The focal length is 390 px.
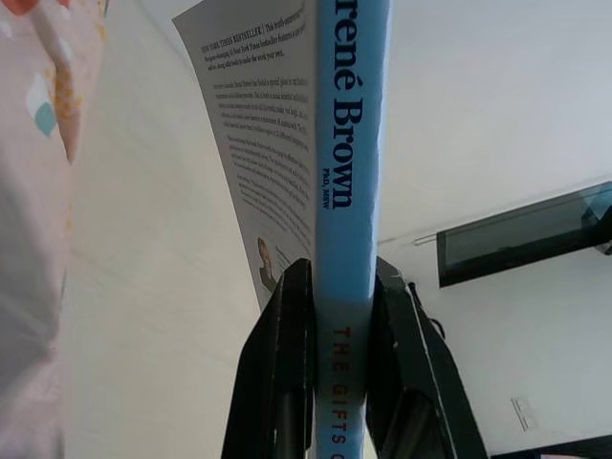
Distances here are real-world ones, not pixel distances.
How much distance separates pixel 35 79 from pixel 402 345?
26.1 cm

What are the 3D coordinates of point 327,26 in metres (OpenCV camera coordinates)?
(0.003, -0.032, 0.062)

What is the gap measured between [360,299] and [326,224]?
1.7cm

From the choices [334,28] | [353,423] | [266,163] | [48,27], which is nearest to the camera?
[334,28]

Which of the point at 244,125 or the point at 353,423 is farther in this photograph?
the point at 244,125

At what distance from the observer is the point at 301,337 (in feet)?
0.231

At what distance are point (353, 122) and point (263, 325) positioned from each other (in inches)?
1.60

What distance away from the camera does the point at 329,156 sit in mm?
67

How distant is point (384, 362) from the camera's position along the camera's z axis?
7.1 cm

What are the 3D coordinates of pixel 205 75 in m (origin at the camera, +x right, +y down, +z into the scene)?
(-0.048, -0.070, 0.180)

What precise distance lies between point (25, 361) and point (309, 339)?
0.927 ft

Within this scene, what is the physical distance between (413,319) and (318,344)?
19mm

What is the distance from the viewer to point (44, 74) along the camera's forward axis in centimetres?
23.9

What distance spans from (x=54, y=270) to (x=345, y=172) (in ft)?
1.009

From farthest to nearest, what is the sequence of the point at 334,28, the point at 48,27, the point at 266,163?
1. the point at 48,27
2. the point at 266,163
3. the point at 334,28

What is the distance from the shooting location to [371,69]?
0.208 ft

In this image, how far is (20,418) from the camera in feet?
0.835

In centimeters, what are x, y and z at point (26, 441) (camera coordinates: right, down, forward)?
(-18.4, 13.8, 25.4)

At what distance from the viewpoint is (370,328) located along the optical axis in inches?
3.08

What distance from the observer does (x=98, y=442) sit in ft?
1.004

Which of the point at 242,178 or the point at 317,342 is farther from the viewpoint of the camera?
the point at 242,178

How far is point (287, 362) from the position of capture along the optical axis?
0.066 m

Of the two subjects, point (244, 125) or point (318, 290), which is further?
point (244, 125)
